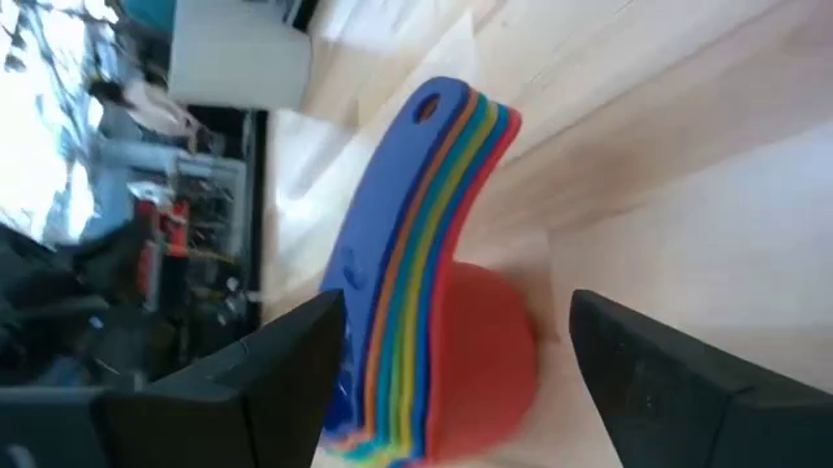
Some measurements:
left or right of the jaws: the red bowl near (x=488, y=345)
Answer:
Right
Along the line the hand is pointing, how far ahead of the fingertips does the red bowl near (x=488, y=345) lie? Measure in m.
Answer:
0.029 m
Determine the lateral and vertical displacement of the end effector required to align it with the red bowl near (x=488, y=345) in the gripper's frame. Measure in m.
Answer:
0.012 m right, 0.031 m down
